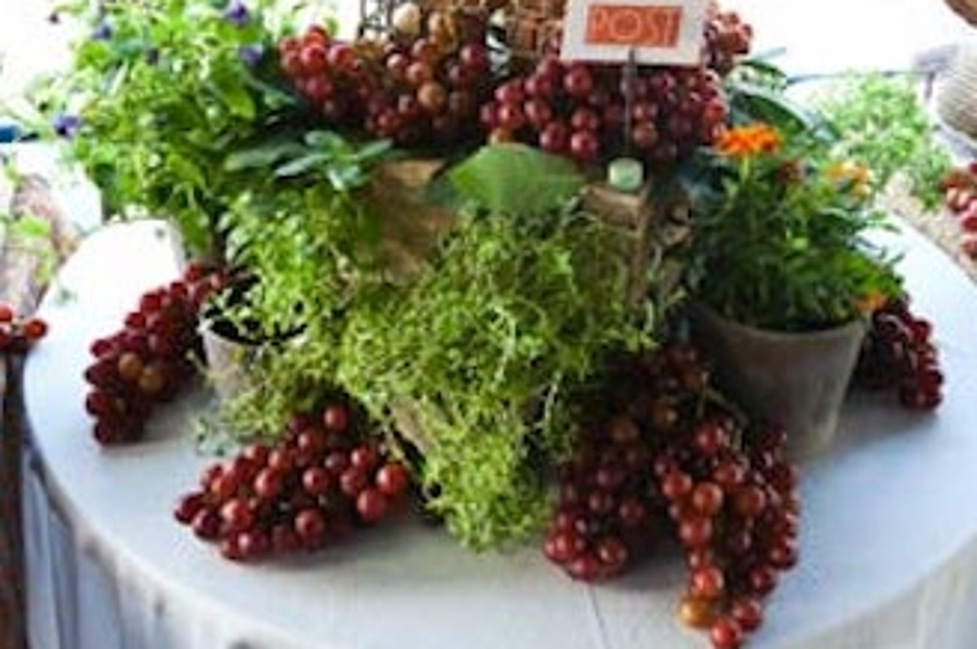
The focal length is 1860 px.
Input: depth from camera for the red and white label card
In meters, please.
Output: 1.29 m.
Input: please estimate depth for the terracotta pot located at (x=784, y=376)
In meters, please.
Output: 1.36 m.
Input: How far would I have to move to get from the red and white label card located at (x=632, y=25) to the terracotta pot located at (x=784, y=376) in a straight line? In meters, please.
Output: 0.29 m.
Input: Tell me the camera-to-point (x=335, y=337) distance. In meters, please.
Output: 1.34 m.
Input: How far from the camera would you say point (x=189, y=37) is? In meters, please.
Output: 1.39 m.
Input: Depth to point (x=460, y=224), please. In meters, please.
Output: 1.30 m.
